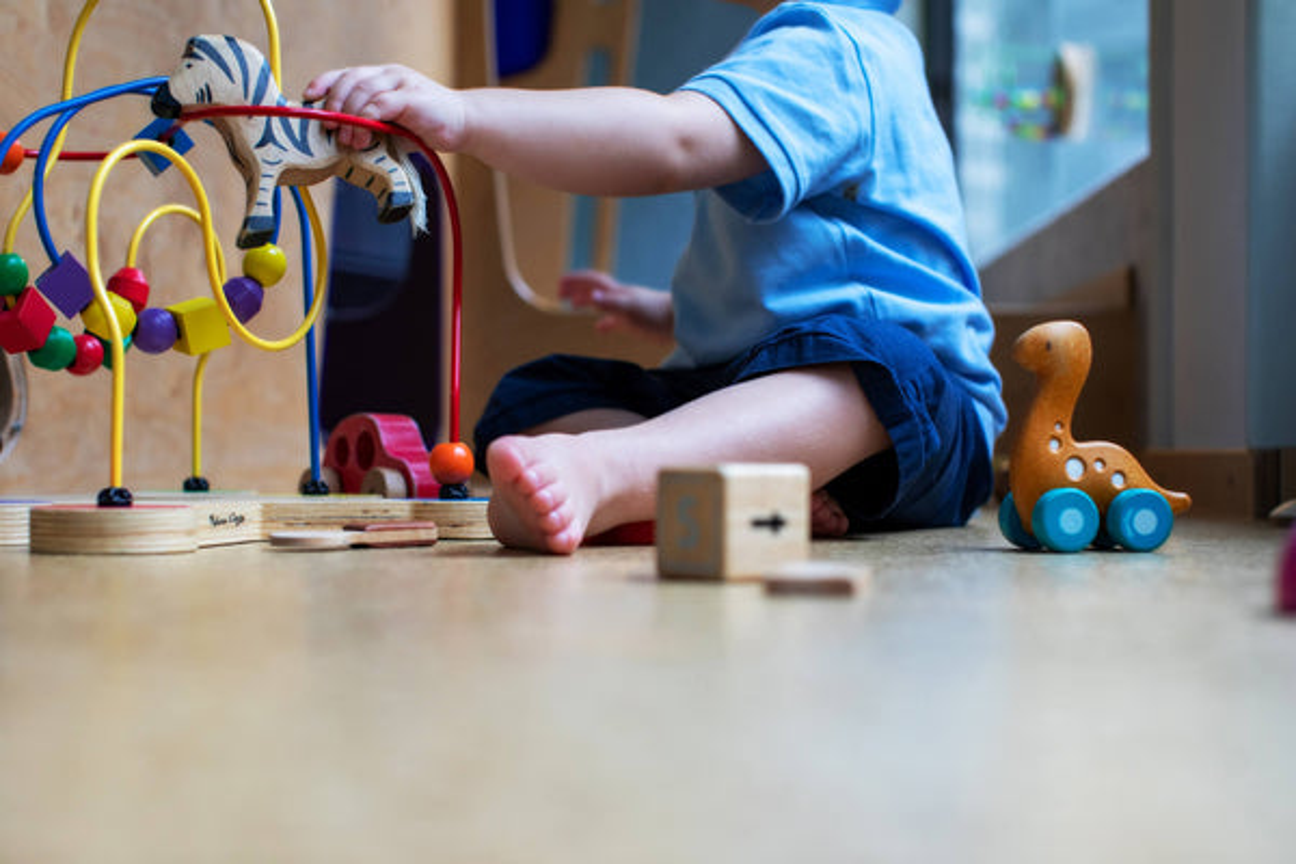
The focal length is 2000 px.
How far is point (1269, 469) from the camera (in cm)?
160.1
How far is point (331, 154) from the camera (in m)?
1.133
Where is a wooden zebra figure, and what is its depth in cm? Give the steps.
Pixel: (281, 139)
Endpoints: (176, 72), (424, 227)
Apparent size = sqrt((424 - 176)^2 + (227 - 72)^2) = 292 px
Physical size ≈ 16.5 cm
Distance = focal length * physical size / apparent size = 2000 * 16.5 / 292 = 113.0 cm
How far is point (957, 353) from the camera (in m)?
1.297
